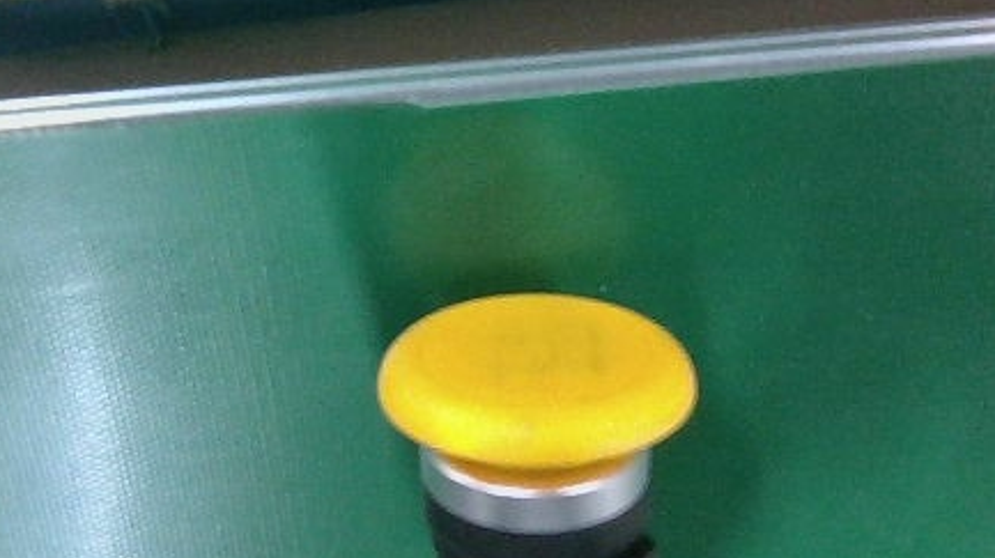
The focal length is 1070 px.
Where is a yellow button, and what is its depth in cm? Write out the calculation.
Location: (529, 384)
Edges: (380, 383), (695, 383)
Span in the image = 695 - 380 = 315 px
Physical span ≈ 4.1 cm
Depth = focal length * physical span / span in the image = 1070 * 4.1 / 315 = 13.9 cm
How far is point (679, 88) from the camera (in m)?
0.143
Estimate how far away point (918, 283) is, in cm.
15.4
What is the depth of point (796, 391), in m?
0.159
